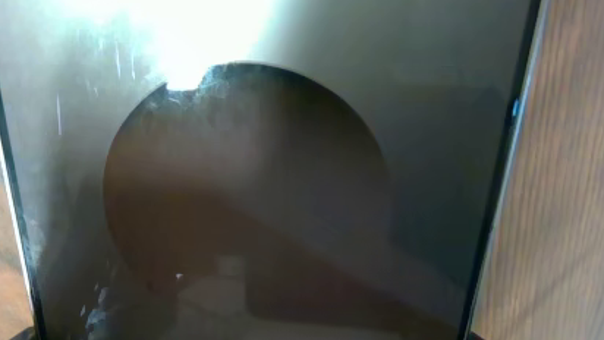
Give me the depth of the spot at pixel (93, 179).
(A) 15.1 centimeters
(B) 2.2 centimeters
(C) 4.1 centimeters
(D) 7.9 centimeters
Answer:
D
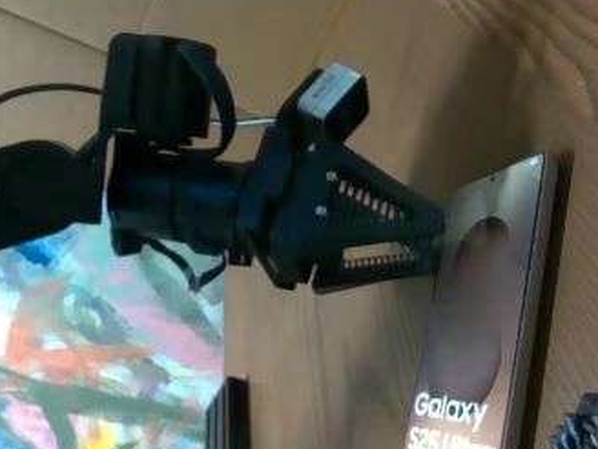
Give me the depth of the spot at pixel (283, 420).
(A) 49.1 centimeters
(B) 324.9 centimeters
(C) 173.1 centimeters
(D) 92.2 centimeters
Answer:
A
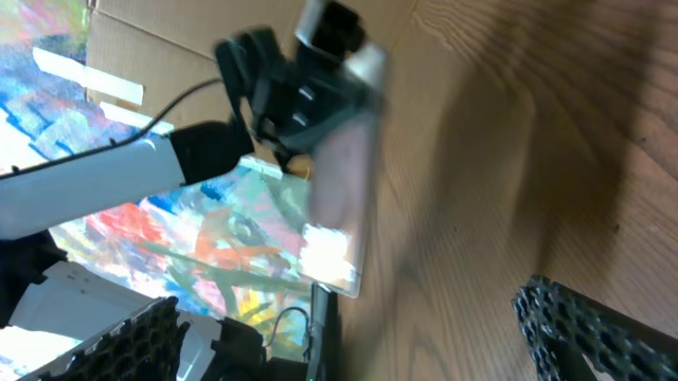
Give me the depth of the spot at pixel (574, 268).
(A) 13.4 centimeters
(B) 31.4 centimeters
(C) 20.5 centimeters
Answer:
C
